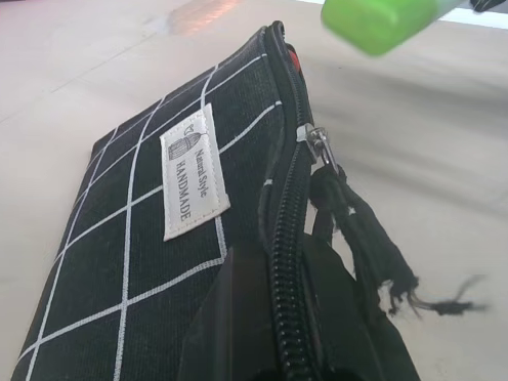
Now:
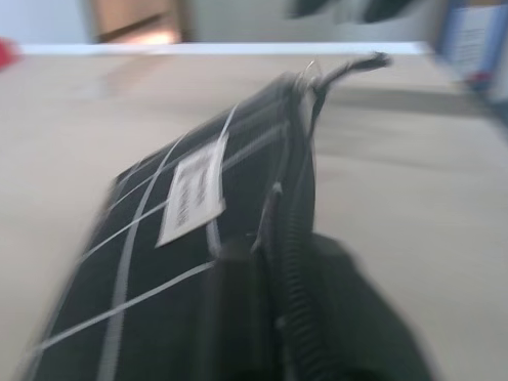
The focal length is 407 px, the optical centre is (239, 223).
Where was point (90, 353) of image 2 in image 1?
on the gripper
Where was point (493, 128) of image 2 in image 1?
out of view
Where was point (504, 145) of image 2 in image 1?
out of view
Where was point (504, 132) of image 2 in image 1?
out of view
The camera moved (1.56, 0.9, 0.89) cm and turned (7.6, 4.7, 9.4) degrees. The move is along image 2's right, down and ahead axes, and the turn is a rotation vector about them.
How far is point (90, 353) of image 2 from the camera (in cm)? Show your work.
Match in image 1: it moves with the camera, so can't triangulate
Estimated depth ≈ 11.9 cm
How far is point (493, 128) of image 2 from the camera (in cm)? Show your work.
Match in image 1: out of view, so can't triangulate
Estimated depth ≈ 31.7 cm
